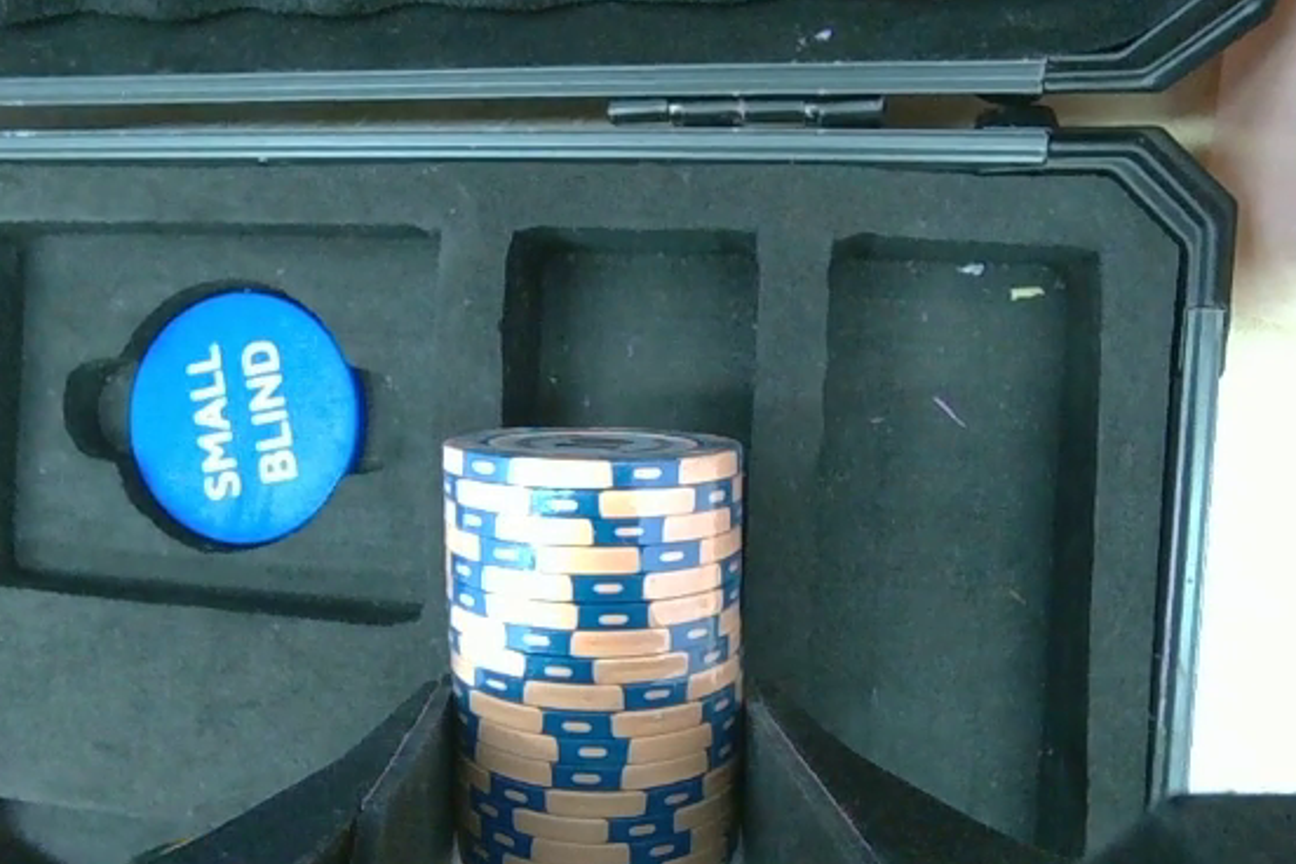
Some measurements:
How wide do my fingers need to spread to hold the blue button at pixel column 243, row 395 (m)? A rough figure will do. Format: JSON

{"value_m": 0.05}

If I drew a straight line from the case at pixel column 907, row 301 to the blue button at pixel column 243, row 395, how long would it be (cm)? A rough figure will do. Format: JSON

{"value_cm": 12}

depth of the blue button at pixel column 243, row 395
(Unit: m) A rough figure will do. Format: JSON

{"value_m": 0.19}

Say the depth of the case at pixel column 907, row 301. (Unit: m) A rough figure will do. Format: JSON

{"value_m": 0.18}

